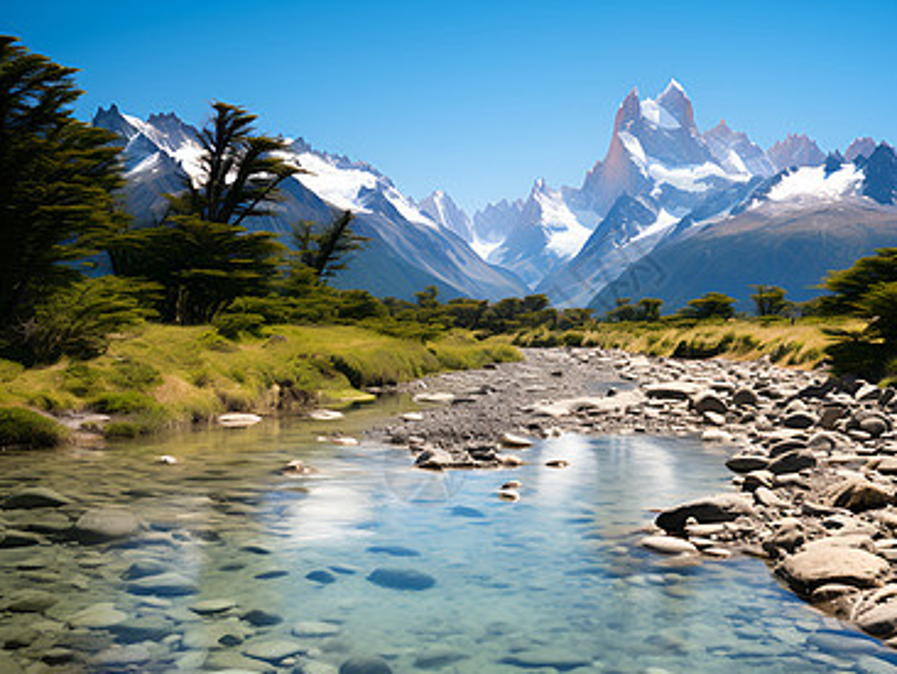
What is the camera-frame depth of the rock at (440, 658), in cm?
393.0
